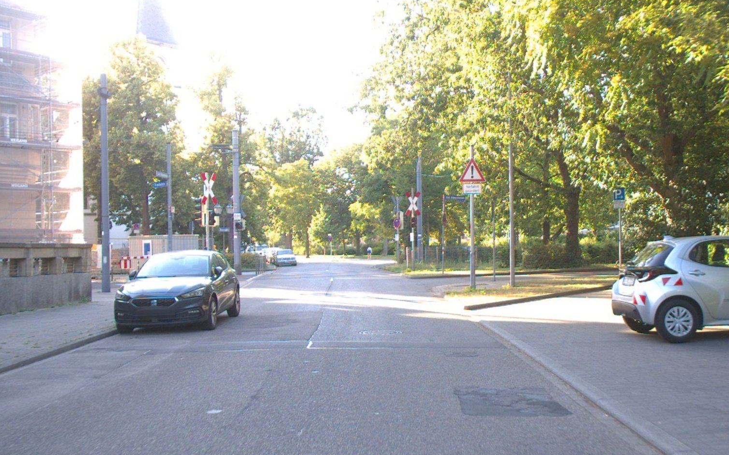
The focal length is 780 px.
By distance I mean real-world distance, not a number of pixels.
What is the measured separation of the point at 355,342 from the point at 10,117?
105ft

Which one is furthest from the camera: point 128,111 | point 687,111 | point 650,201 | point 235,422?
point 128,111

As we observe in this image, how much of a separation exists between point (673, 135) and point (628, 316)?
14185 millimetres

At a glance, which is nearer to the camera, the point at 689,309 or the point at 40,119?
the point at 689,309

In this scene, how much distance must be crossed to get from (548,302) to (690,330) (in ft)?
27.3

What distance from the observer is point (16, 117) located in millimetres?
38932

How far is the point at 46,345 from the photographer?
12.6 meters

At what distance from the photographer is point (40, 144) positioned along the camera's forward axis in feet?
127

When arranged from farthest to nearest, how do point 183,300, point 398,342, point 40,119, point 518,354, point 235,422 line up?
point 40,119, point 183,300, point 398,342, point 518,354, point 235,422

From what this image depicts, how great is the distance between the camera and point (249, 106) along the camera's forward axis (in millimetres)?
64222

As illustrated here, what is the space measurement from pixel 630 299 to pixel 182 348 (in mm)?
6880

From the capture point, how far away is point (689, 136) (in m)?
24.3

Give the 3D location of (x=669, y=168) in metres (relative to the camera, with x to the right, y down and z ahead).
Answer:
(9.44, -1.75, 23.76)

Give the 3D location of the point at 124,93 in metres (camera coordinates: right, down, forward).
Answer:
(-17.59, -9.39, 58.72)

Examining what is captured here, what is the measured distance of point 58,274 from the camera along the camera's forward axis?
783 inches

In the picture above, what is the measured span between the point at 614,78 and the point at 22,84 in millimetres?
30670

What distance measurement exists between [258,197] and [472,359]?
55.5 metres

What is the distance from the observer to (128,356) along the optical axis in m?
11.7

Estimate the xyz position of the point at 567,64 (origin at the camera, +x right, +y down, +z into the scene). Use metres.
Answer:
(4.62, -3.55, 17.68)

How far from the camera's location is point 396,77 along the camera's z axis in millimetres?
28239

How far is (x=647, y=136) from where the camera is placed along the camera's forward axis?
78.0ft

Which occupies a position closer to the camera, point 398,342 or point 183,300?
point 398,342

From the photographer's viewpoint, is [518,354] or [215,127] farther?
[215,127]
